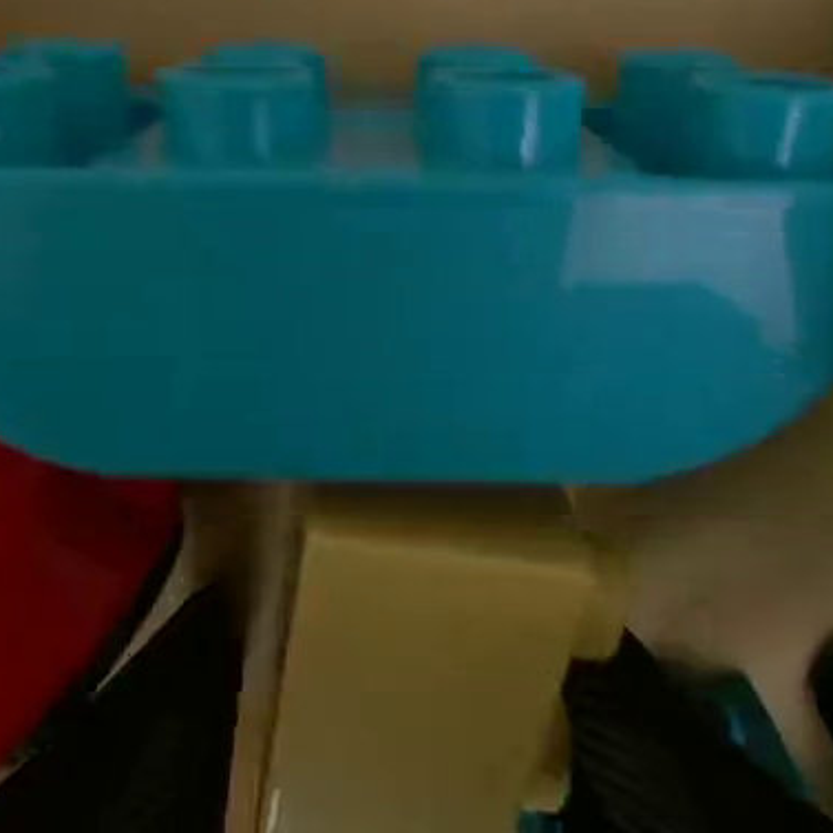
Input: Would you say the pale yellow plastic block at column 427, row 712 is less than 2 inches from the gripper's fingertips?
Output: Yes.
